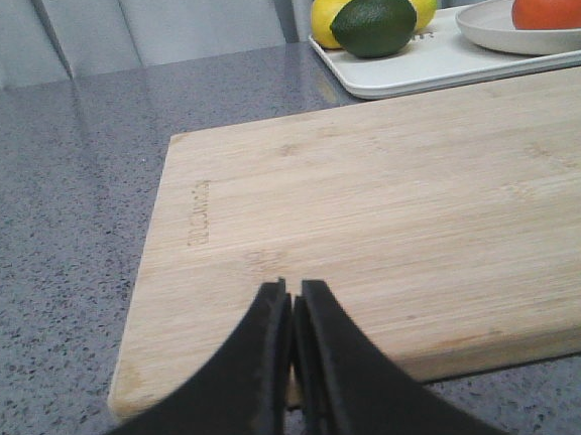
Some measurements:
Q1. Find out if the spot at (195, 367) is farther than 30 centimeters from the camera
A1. Nope

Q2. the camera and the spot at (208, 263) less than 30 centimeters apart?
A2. Yep

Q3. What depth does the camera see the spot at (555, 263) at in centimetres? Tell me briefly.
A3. Along the camera's viewing axis, the spot at (555, 263) is 18.8 centimeters out.

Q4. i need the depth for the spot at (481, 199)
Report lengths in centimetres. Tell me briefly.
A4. The spot at (481, 199) sits 23.3 centimeters from the camera.

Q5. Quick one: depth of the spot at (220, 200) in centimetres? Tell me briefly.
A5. The depth of the spot at (220, 200) is 26.4 centimeters.

